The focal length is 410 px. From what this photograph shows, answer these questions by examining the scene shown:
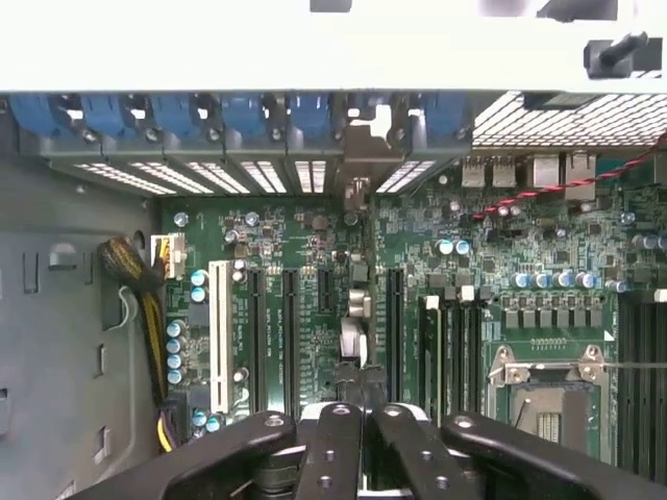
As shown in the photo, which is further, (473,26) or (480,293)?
(480,293)

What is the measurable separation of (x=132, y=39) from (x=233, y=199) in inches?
5.97

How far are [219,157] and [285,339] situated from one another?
132 millimetres

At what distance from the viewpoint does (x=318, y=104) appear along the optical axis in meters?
0.12

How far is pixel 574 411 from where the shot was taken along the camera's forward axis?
0.25 meters

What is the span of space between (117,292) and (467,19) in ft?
0.61

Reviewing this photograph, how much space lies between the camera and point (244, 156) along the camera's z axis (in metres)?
0.14

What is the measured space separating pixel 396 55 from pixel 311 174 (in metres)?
0.09

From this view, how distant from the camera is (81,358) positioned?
171mm

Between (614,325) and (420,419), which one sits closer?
(420,419)

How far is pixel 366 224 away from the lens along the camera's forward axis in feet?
0.80

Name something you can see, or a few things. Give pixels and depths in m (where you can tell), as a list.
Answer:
- upright gpu [357,311]
- motherboard [302,259]: 0.244 m

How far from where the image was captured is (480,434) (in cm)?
9.5

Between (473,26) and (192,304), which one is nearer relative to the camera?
(473,26)

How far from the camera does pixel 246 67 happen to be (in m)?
0.09

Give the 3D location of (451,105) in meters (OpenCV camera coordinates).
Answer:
(0.036, -0.045, 0.122)

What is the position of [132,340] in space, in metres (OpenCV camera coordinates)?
(-0.105, 0.045, 0.215)

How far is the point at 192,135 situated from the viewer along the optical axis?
0.432 ft
